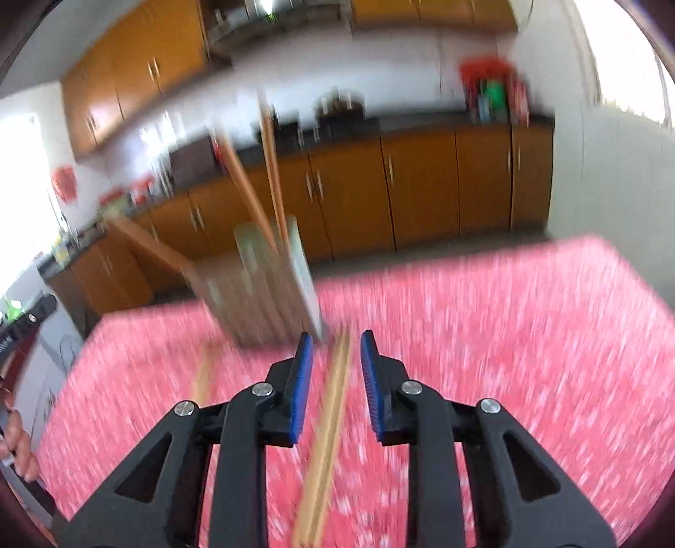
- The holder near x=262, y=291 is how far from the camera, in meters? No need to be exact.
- 0.26 m
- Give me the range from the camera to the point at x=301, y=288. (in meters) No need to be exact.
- 0.27 m
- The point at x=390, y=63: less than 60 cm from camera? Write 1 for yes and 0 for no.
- 0
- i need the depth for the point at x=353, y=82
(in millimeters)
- 1443 mm
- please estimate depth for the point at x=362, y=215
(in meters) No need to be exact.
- 1.43 m
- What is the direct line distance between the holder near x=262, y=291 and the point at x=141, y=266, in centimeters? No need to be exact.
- 201 cm
